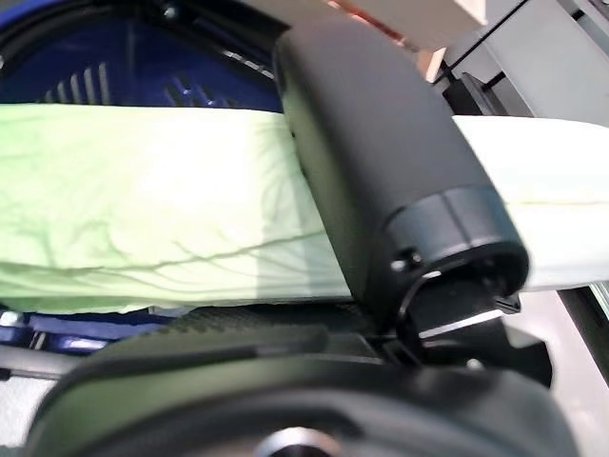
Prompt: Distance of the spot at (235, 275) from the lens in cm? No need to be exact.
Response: The camera is 9 centimetres from the spot at (235, 275).

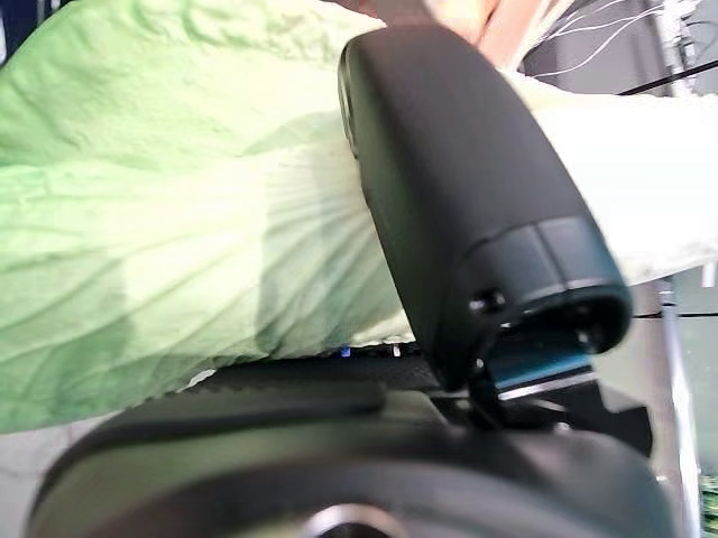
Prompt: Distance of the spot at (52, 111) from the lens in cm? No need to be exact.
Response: The camera is 11 centimetres from the spot at (52, 111).

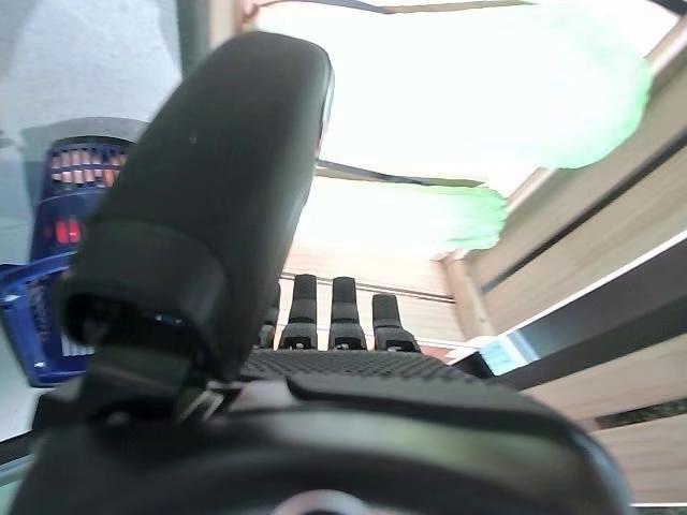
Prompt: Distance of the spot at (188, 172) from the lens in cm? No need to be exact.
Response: The camera is 6 centimetres from the spot at (188, 172).

